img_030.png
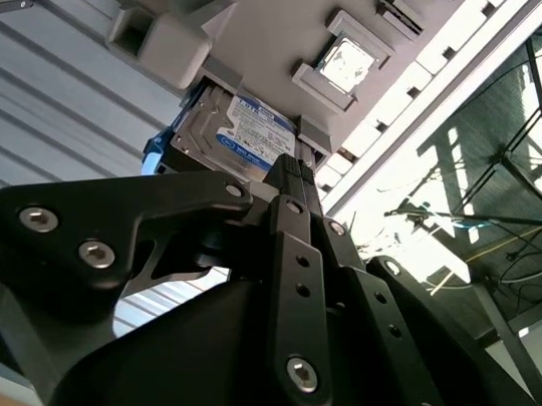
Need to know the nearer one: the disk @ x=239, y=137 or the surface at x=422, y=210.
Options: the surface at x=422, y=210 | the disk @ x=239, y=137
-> the disk @ x=239, y=137
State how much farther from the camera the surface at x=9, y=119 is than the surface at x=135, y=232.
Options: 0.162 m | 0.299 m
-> 0.299 m
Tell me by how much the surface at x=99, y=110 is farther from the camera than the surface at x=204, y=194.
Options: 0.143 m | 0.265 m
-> 0.265 m
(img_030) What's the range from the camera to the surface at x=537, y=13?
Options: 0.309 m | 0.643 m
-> 0.309 m
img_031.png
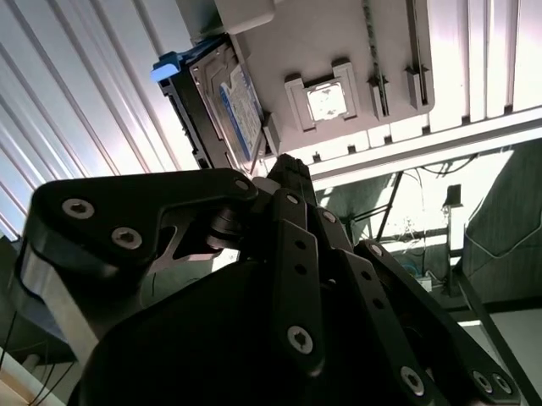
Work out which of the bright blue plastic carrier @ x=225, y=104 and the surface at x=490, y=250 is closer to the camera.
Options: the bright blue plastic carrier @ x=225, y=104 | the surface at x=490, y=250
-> the bright blue plastic carrier @ x=225, y=104
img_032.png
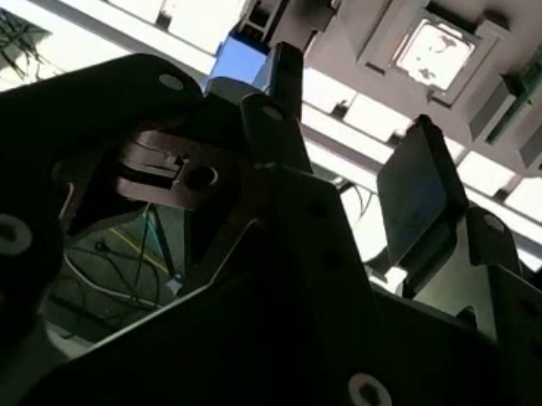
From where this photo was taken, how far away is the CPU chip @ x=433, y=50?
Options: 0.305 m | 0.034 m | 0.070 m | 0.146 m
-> 0.305 m
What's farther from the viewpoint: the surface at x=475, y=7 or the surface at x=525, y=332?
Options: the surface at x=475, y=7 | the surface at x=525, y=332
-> the surface at x=475, y=7
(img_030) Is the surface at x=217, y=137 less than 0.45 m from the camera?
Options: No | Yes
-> Yes
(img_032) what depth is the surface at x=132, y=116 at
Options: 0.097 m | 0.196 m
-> 0.097 m
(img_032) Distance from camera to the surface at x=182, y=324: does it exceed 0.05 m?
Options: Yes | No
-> Yes
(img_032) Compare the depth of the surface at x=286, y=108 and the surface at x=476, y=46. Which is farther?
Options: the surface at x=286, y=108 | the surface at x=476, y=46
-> the surface at x=476, y=46
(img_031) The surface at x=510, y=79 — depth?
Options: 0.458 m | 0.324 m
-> 0.324 m
